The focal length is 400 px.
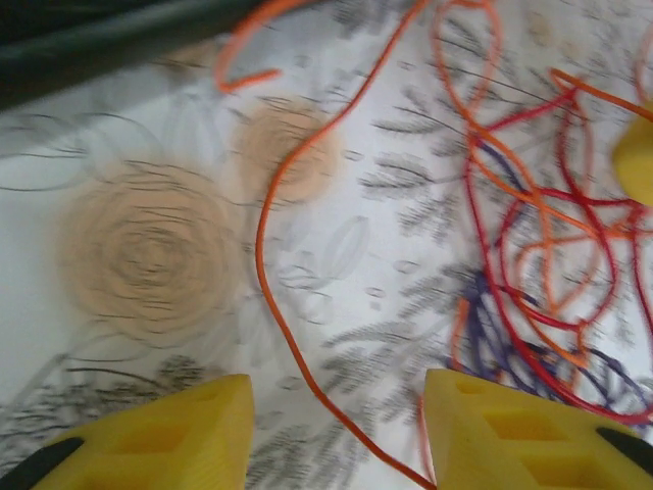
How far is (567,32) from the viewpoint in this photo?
0.530ft

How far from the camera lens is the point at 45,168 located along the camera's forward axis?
86 mm

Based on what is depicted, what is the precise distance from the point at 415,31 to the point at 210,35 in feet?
0.262

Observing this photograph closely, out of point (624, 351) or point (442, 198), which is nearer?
point (442, 198)

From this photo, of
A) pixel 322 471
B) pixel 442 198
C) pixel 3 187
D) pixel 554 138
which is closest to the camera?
pixel 3 187

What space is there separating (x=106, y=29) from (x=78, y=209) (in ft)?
0.137

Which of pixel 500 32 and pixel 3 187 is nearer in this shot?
pixel 3 187

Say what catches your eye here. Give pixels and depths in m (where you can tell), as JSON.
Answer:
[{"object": "flower-printed white tablecloth", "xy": [153, 245], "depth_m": 0.093}, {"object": "thin orange wire", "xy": [262, 219]}]

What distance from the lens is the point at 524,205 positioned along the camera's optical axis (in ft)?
0.469

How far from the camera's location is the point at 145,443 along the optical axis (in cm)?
7.3

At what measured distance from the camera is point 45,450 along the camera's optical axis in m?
0.062

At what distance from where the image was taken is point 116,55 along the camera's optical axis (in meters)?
0.066

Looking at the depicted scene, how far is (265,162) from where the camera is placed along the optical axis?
106 millimetres

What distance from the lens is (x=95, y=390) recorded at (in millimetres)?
86

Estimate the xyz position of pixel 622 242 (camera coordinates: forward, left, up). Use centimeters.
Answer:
(16.4, -12.2, 0.1)

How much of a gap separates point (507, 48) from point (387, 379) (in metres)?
0.126

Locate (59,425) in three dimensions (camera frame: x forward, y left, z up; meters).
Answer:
(0.083, 0.057, -0.038)

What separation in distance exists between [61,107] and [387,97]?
8.7cm
